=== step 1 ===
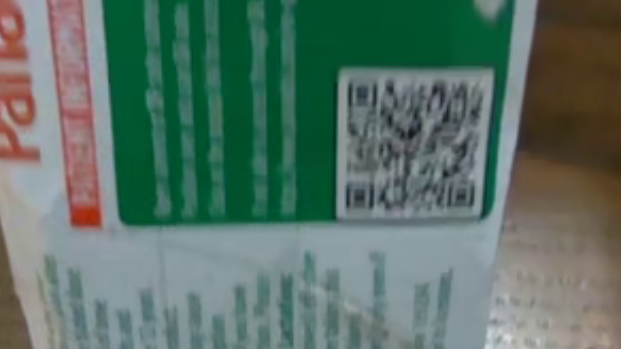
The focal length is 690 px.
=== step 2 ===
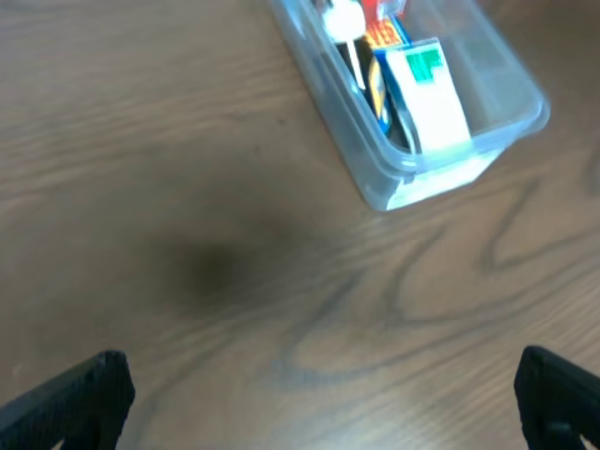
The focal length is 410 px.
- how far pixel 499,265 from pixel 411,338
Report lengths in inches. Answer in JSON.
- {"estimate_in": 4.0}
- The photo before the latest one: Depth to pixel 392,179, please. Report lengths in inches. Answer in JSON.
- {"estimate_in": 2.4}
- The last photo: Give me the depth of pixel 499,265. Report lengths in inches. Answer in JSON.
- {"estimate_in": 13.3}
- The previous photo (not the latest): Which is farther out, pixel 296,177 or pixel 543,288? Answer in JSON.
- {"estimate": "pixel 543,288"}
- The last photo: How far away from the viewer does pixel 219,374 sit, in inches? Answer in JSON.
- {"estimate_in": 11.8}
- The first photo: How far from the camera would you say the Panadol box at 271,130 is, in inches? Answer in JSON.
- {"estimate_in": 2.3}
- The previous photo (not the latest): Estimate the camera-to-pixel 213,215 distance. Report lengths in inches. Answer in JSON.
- {"estimate_in": 2.4}
